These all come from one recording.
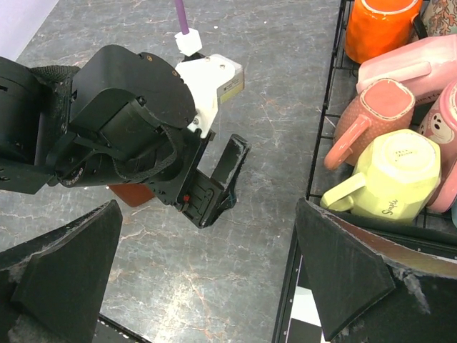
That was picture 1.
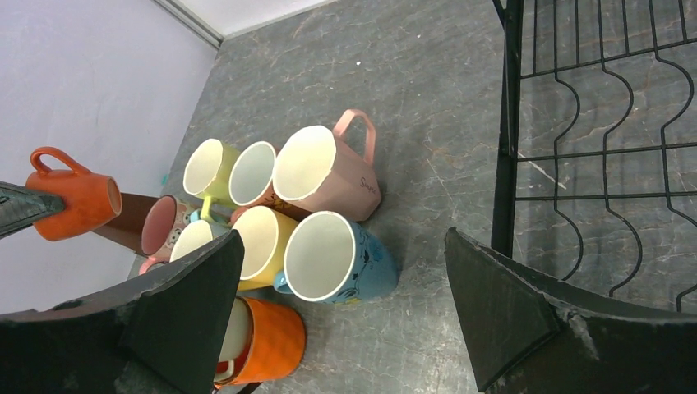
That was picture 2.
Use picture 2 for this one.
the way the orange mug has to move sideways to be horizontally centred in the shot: right.
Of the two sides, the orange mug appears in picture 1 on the right.
